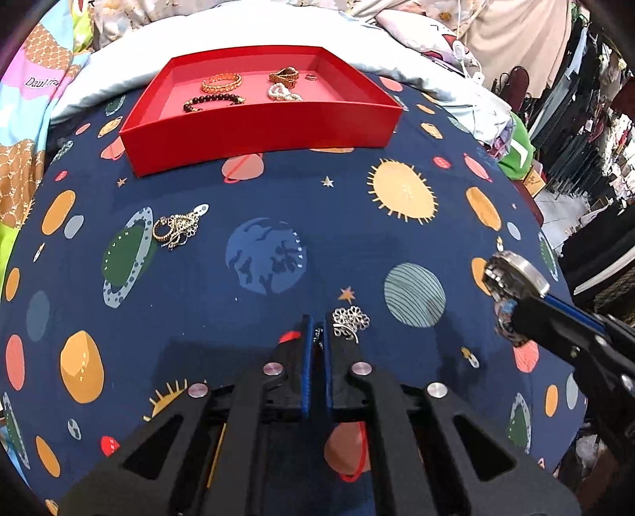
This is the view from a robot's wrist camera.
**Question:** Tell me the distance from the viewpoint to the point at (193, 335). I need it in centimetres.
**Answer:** It's roughly 11.8 centimetres from the lens.

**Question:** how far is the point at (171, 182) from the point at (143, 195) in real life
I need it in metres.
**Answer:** That's roughly 0.026 metres.

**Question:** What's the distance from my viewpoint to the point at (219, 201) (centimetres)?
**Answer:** 16.2 centimetres, roughly.

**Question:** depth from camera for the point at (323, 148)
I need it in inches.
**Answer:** Looks like 8.2 inches.

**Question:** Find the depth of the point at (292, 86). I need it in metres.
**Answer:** About 0.268 metres from the camera.

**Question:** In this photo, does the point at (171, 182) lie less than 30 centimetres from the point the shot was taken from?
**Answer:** Yep.

